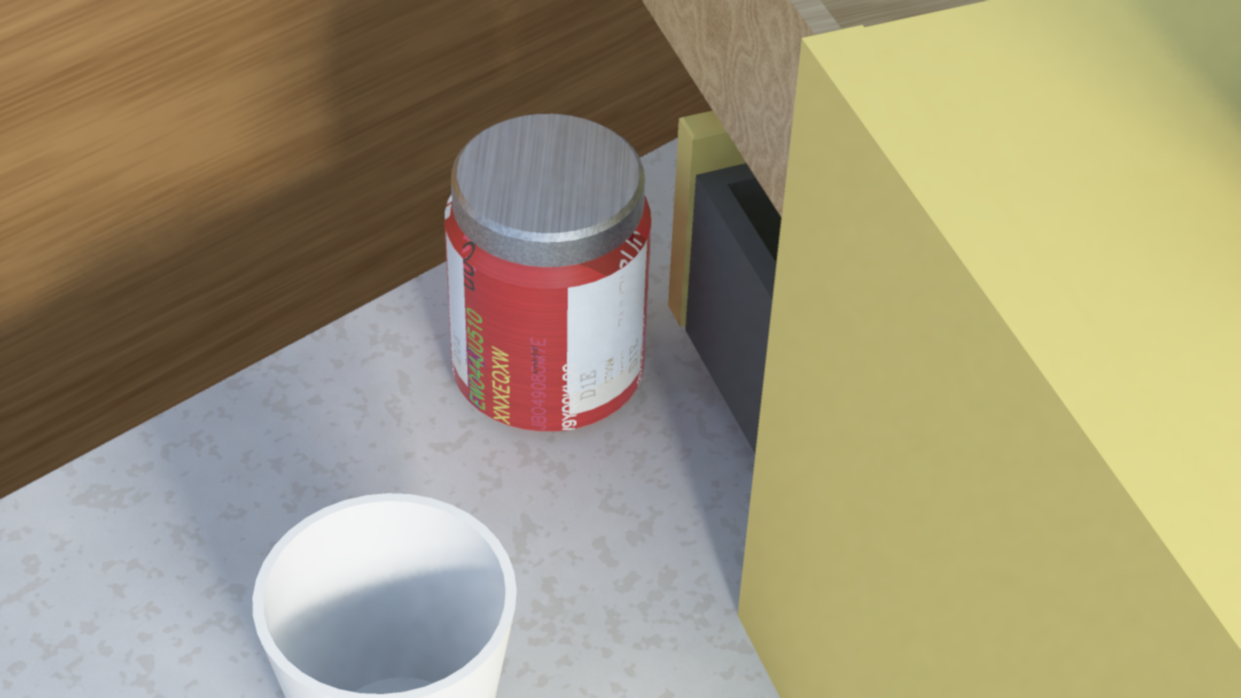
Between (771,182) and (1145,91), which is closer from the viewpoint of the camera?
(1145,91)

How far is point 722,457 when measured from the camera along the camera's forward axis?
71.8 cm

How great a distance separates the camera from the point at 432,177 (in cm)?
100.0

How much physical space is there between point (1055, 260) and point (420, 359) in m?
0.34

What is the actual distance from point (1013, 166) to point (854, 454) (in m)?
0.10

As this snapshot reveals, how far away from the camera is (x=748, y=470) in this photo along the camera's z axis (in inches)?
28.11

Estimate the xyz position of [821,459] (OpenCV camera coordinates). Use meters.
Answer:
(0.055, 0.030, 0.560)

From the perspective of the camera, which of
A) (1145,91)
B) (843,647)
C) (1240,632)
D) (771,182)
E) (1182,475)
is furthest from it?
(771,182)

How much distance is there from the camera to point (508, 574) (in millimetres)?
582

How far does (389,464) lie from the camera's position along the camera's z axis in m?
0.71

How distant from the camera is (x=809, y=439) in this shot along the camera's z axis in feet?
1.85

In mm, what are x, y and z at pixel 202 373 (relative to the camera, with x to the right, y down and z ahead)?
(-199, 12, 971)

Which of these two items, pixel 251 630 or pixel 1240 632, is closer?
pixel 1240 632

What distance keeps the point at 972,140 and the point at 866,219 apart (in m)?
0.03

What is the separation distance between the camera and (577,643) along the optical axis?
2.166ft

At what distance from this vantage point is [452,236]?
68.1cm
